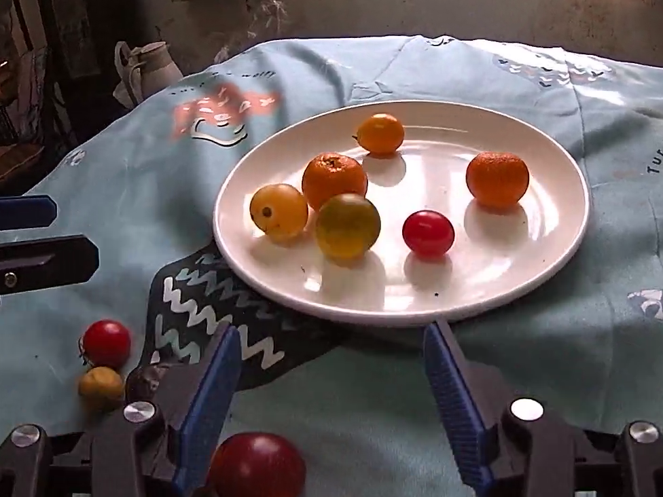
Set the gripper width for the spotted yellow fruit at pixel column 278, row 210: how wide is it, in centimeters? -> Maybe 4 centimeters.
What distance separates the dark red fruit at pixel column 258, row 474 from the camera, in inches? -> Roughly 5 inches from the viewpoint.
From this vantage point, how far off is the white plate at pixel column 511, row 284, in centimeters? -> That's 20 centimeters.
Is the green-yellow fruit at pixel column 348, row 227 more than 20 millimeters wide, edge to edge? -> Yes.
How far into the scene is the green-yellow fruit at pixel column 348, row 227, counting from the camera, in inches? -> Estimated at 9 inches.
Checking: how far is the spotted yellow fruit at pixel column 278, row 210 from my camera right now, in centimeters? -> That's 26 centimeters.
